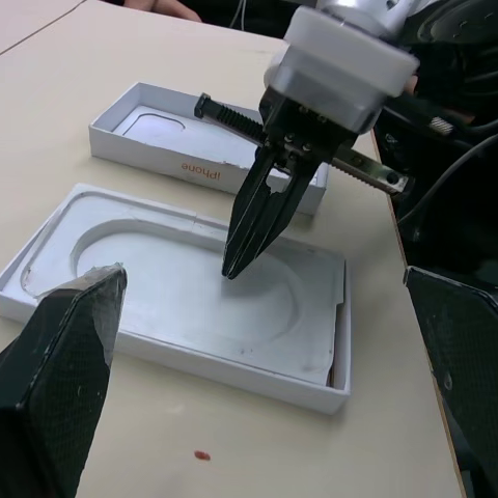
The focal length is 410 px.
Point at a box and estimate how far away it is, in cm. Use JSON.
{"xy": [268, 334], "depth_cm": 21.9}
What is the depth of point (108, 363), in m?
0.090
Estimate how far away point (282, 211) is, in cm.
22.8
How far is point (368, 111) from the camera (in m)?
0.174
